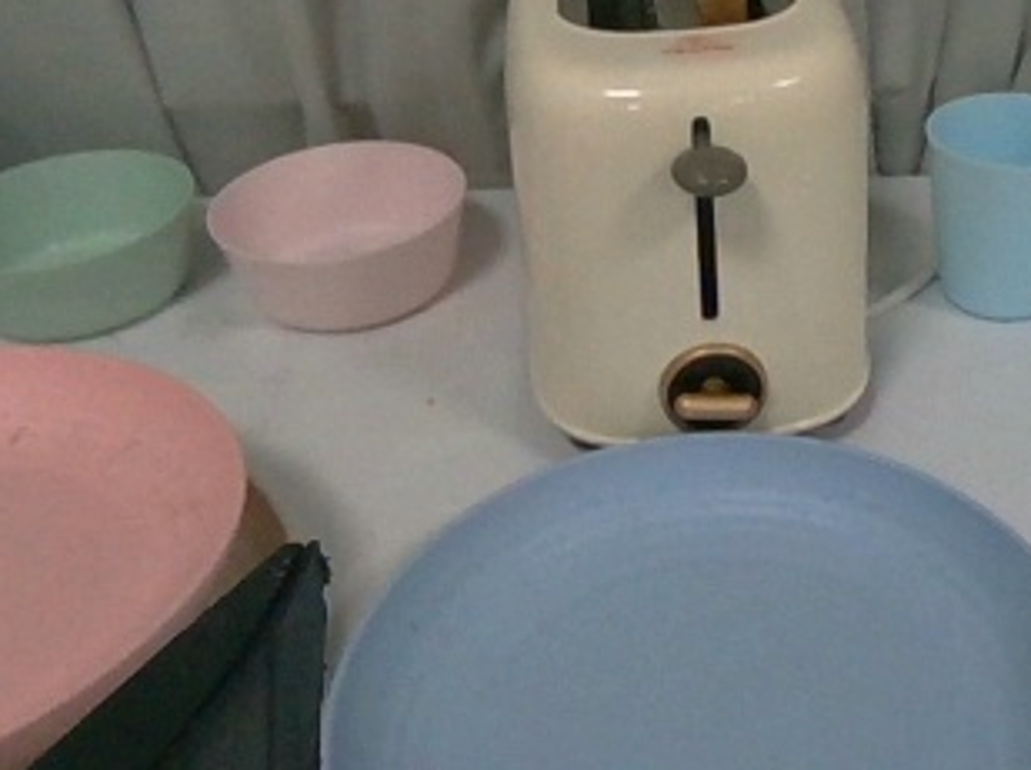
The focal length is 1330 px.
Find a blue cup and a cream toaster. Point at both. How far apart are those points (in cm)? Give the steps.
Blue cup: pixel (1012, 201), depth ≈ 56.4 cm
Cream toaster: pixel (685, 221), depth ≈ 45.2 cm
Difference across the image ≈ 13.7 cm
Depth difference = 56.4 − 45.2 = 11.2 cm
Straight-line distance = √(difference across the image² + depth difference²) = √(13.7² + 11.2²) = 17.7 cm
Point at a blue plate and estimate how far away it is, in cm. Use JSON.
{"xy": [715, 738], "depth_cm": 39.7}
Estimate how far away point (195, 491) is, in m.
0.471
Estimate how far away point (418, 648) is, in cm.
41.8
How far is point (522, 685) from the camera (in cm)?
41.5
